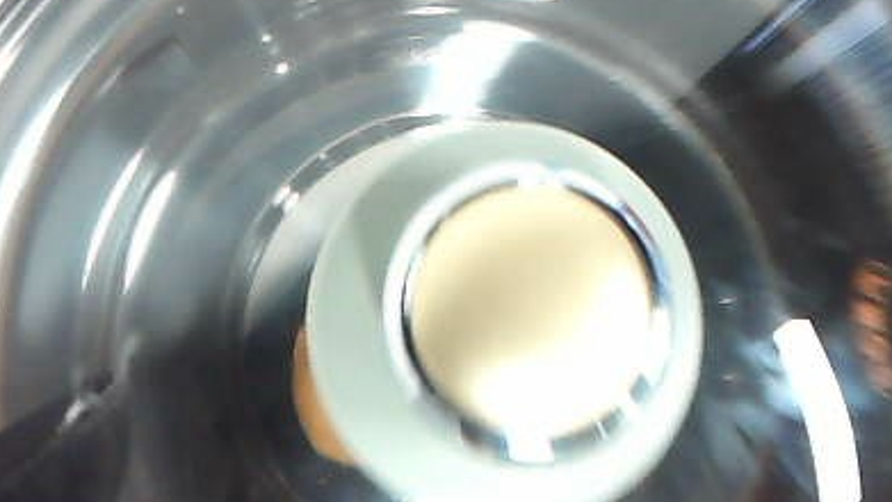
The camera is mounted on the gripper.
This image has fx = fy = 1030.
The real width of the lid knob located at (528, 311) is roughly thirty-nine millimetres.
